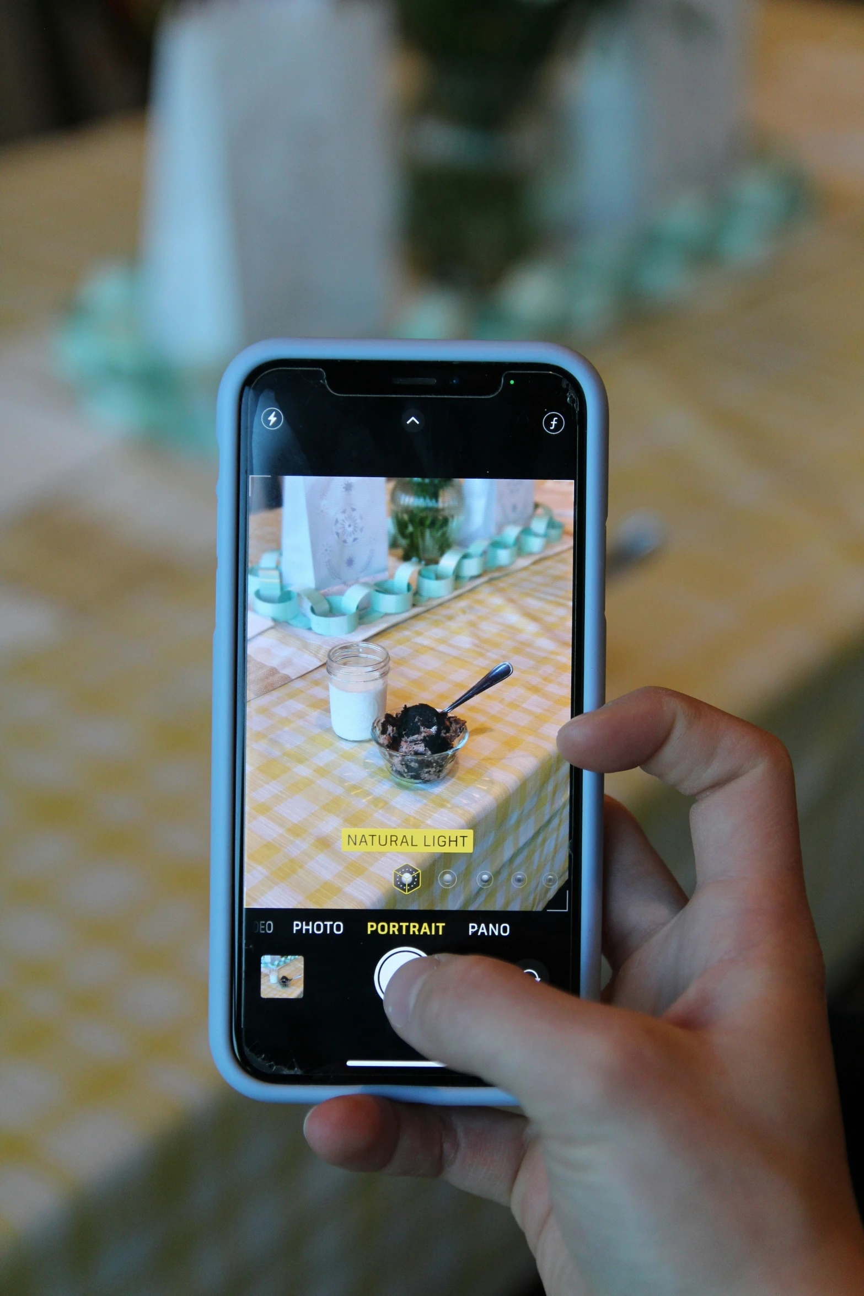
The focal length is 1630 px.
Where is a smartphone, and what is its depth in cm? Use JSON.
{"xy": [386, 694], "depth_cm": 32.1}
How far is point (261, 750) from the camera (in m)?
0.319
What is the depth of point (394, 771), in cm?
32.0
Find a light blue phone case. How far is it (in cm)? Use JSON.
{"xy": [231, 686], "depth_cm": 31.7}
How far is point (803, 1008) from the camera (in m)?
0.286
